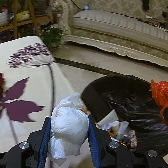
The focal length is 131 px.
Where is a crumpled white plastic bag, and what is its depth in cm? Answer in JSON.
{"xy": [69, 126], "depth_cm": 9.0}
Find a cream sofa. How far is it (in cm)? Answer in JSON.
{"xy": [126, 26], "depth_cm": 119.6}
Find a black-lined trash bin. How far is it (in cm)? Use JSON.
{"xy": [111, 92], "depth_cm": 39.9}
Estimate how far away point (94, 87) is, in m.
0.354
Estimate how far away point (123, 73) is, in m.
1.304
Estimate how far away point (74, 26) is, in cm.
145.1
